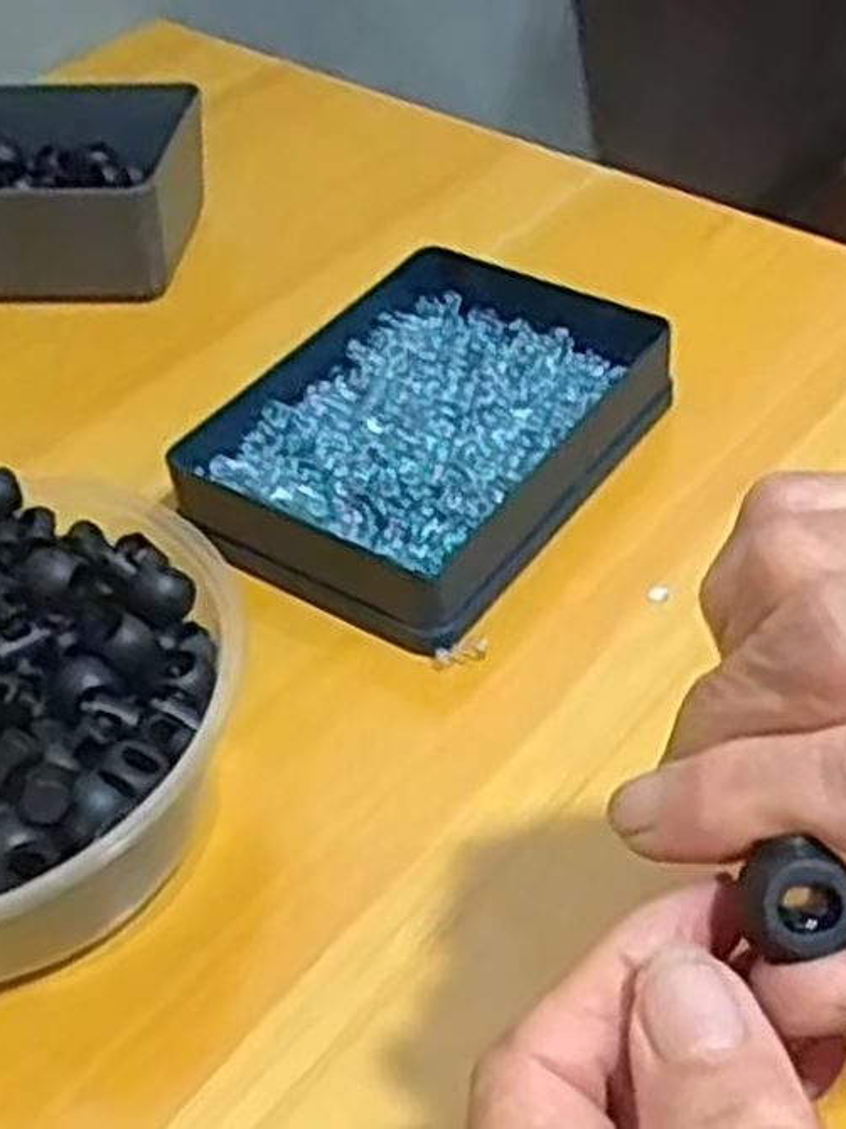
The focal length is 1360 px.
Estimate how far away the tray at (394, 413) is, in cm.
45.2
